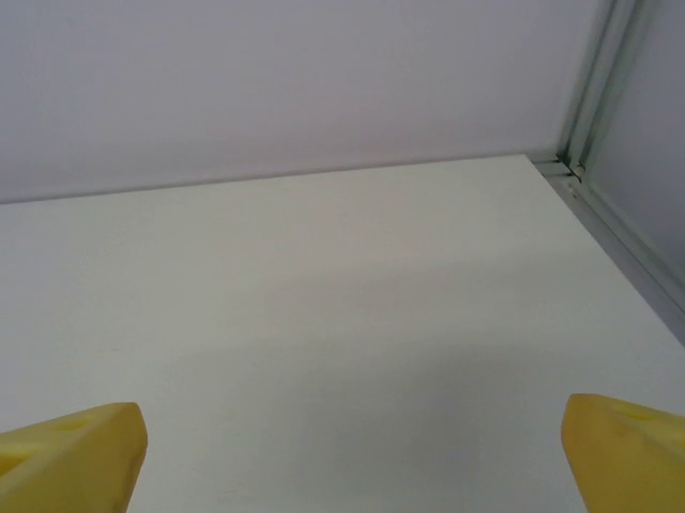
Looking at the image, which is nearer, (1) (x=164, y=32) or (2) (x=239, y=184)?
(1) (x=164, y=32)

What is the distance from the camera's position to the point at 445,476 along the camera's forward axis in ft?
0.706

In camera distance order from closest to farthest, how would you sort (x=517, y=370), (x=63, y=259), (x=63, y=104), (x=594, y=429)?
(x=594, y=429) → (x=517, y=370) → (x=63, y=259) → (x=63, y=104)

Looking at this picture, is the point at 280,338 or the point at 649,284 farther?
the point at 649,284

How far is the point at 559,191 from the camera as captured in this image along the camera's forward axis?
1.378 feet

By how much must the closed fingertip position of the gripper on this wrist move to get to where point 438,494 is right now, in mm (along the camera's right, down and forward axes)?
(46, 85, 115)

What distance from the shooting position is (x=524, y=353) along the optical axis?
0.266 m

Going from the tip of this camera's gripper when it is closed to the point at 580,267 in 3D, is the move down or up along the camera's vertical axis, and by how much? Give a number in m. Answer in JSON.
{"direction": "up", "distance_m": 0.027}

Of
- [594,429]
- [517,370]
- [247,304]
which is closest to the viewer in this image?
[594,429]

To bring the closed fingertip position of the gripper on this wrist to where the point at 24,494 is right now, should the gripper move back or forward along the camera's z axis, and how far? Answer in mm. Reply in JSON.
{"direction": "back", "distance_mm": 32}

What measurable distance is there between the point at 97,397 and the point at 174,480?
0.081 metres

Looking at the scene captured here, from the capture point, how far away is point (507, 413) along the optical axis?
23.8cm

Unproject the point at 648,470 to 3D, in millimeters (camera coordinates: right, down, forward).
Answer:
(50, 35, 68)

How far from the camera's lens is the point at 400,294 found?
1.013 feet

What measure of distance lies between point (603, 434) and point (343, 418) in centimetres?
17.9

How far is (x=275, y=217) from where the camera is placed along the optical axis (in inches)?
15.17

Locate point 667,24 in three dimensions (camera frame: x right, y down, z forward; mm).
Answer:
(267, -192, 343)

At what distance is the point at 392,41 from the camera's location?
380 mm

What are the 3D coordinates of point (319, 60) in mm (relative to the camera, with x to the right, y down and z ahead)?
(-24, -183, 388)

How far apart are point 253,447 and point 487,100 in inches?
15.03

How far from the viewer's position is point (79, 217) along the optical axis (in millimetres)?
403

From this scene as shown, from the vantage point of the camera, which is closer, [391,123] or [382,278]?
[382,278]

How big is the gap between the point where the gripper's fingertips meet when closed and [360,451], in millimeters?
151

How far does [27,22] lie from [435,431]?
45.4 centimetres

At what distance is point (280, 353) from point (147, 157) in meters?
0.290

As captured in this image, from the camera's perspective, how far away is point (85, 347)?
0.288m

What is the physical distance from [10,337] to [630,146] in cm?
54.1
